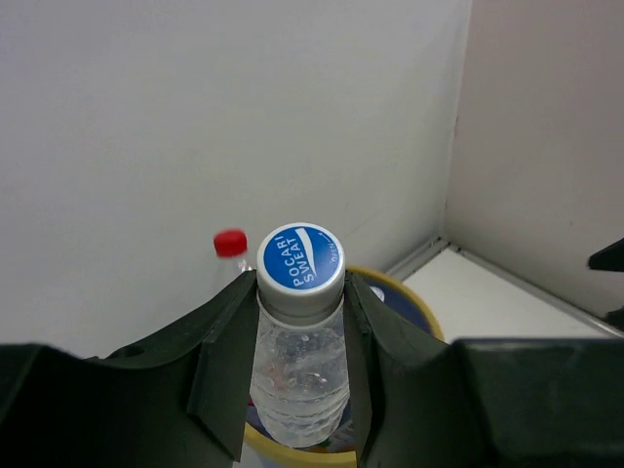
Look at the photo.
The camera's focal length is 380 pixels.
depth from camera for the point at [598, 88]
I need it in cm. 63.1 cm.
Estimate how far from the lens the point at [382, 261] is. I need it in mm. 895 mm.
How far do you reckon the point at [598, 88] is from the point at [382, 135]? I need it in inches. 14.2 in.
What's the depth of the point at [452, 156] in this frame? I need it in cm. 90.0 cm.
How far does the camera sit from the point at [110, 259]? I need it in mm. 463 mm.
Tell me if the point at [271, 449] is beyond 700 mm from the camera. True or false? False.
